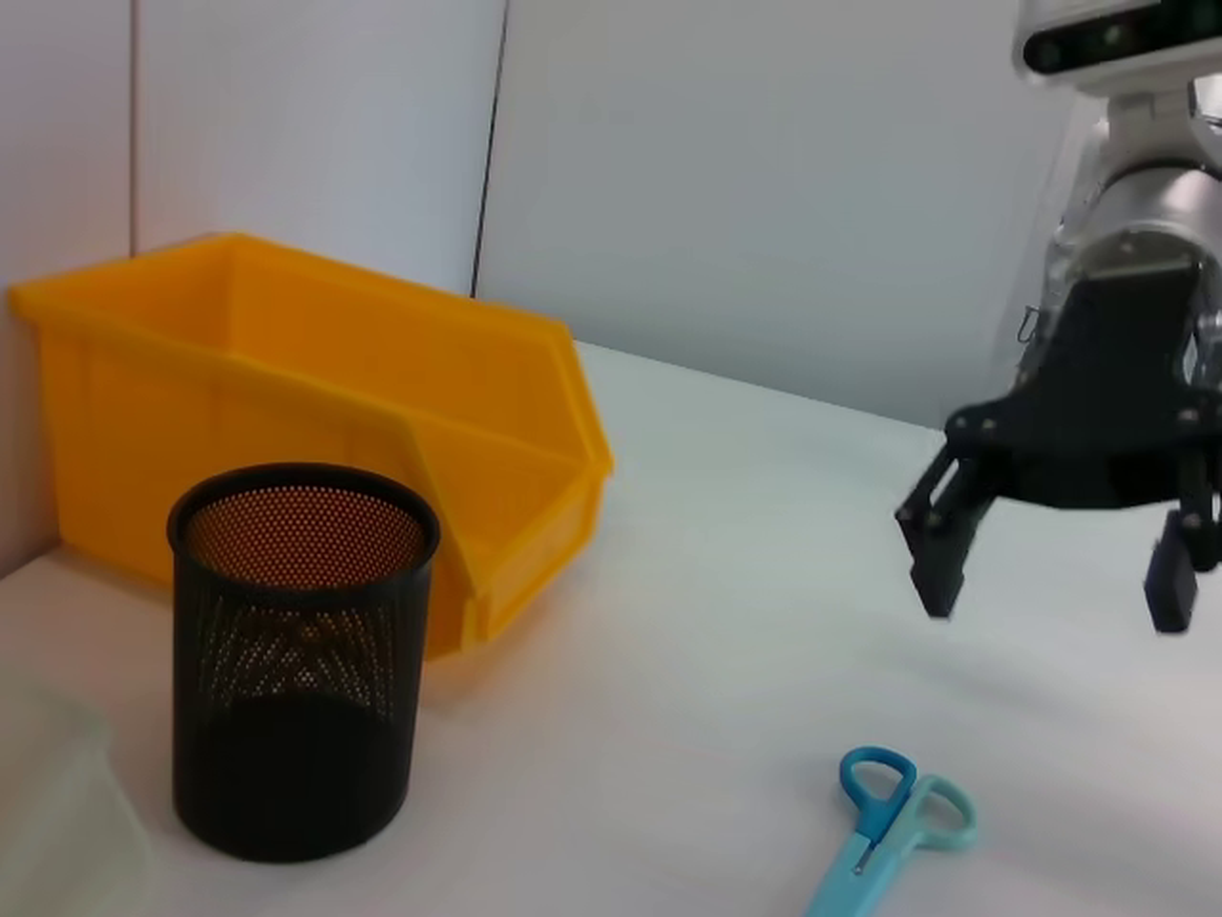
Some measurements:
[request] What's the z-distance of the scissors at 888,824 from the camera?
[reply] 42.4 cm
[request] 4 cm wide hole, the pen holder at 300,688 pass or not
Reply YES or NO.
[reply] NO
[request] What's the end-to-end length of the pen holder at 300,688?
[reply] 12.8 cm
[request] How far into the scene is the pen holder at 300,688, counting from the camera?
[reply] 34.7 cm
